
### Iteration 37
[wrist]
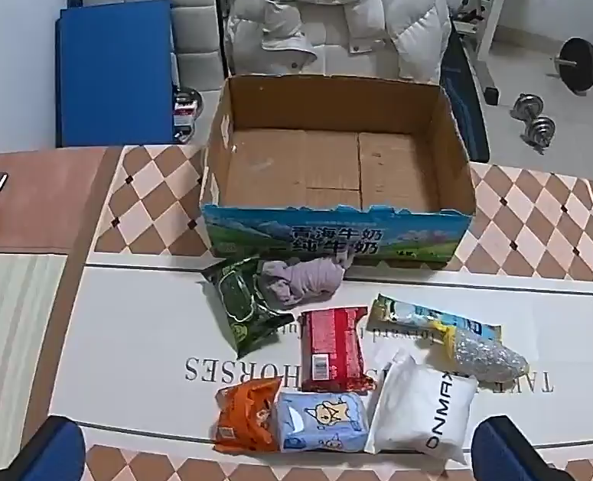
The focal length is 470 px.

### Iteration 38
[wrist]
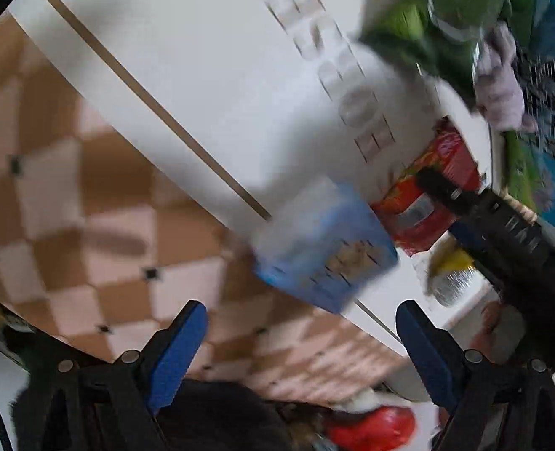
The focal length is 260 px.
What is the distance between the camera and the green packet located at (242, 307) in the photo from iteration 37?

approximately 21.0 inches

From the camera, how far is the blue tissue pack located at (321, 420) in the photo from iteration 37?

approximately 18.3 inches

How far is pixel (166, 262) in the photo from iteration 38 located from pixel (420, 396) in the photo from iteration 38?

approximately 27.6 inches

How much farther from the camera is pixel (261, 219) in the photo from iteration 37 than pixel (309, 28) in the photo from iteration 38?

17.5 inches

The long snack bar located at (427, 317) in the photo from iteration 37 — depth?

approximately 21.5 inches

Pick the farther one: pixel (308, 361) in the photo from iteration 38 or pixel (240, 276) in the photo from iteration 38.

pixel (308, 361) in the photo from iteration 38

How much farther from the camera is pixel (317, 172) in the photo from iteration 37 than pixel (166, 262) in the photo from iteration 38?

21.6 inches

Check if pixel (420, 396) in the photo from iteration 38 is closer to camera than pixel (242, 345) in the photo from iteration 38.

no

